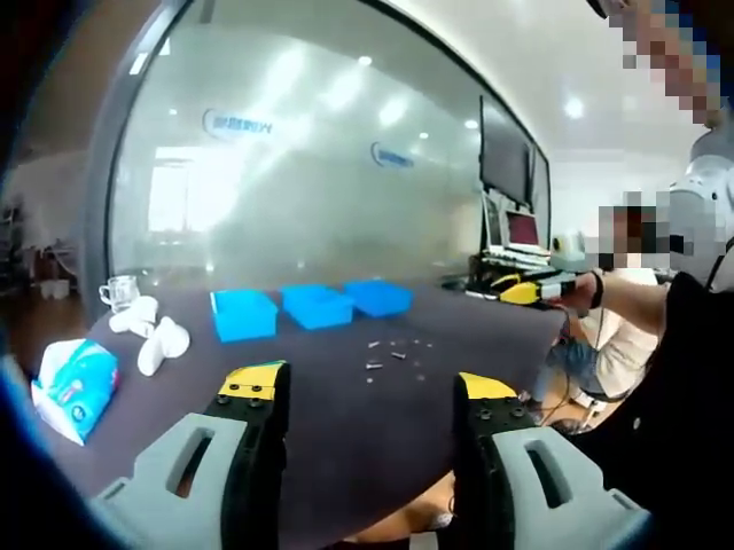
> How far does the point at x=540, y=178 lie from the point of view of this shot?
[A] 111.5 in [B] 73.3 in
[A] 111.5 in
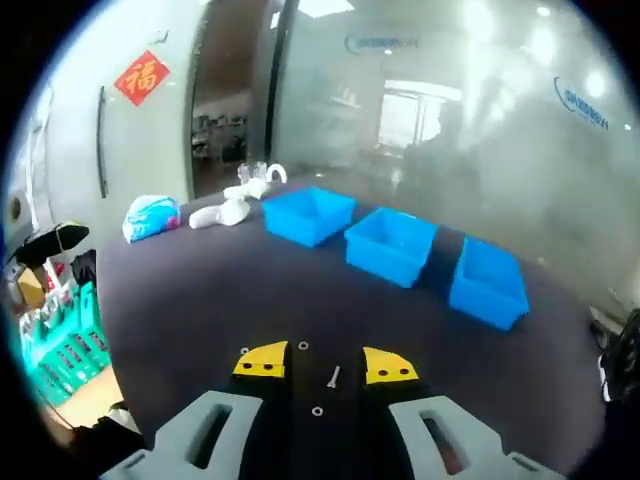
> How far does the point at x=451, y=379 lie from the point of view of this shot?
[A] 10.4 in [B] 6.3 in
[B] 6.3 in
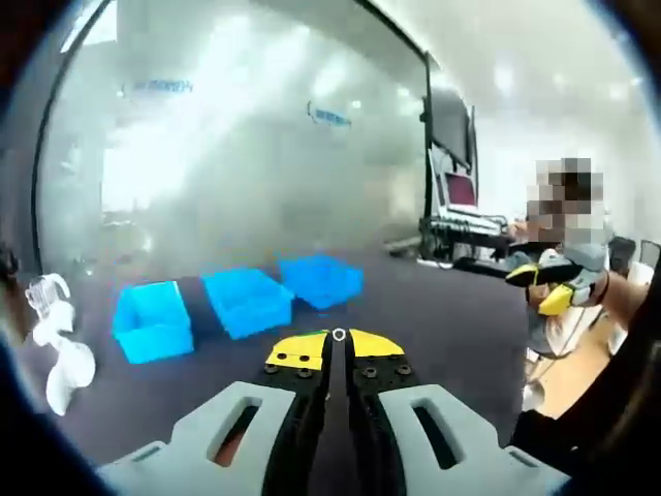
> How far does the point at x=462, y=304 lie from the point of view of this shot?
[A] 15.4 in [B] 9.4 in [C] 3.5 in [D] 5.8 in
[A] 15.4 in
